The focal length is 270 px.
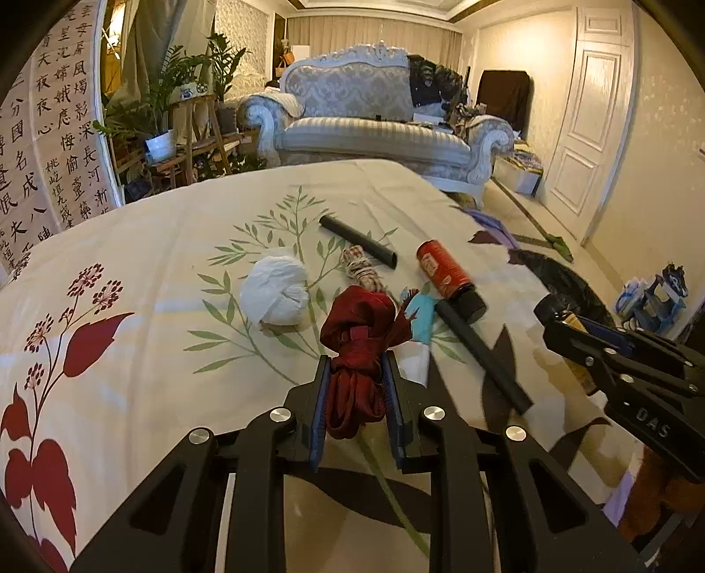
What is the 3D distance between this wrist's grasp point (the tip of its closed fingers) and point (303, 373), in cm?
3.4

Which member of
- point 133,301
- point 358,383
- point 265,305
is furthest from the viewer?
point 133,301

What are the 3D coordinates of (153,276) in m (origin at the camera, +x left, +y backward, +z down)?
(0.178, -0.189, -0.018)

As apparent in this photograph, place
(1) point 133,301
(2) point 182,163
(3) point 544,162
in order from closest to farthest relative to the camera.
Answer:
(1) point 133,301
(2) point 182,163
(3) point 544,162

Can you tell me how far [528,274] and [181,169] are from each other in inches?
62.79

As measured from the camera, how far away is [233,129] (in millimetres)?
1173

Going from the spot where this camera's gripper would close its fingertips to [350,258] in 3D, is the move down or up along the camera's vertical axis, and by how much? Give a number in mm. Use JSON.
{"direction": "up", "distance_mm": 63}

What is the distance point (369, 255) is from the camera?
0.741 feet

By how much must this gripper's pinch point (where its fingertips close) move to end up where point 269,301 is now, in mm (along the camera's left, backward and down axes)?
(48, -16, -32)

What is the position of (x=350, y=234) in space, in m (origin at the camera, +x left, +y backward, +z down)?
(0.006, -0.236, -0.055)

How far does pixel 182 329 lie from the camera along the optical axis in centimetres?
15.6

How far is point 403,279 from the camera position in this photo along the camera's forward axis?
0.676 ft

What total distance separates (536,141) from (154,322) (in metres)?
3.408

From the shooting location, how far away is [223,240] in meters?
0.230

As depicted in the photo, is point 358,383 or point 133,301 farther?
point 133,301

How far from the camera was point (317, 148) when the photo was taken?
1.533 m

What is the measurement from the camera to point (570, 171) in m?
1.699

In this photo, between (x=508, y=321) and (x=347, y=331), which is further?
(x=508, y=321)

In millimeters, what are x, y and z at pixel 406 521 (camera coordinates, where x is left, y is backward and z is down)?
(-23, -91, 103)

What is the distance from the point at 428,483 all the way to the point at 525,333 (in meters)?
0.133

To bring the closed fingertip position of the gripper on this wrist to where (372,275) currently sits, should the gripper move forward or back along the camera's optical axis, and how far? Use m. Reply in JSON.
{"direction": "forward", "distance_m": 0.059}

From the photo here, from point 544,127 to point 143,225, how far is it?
131.00 inches

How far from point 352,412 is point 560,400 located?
0.147m

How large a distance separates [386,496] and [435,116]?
244.3 cm

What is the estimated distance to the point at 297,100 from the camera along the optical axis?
5.657 feet

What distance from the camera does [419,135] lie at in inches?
57.70

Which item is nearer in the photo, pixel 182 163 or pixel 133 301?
pixel 133 301
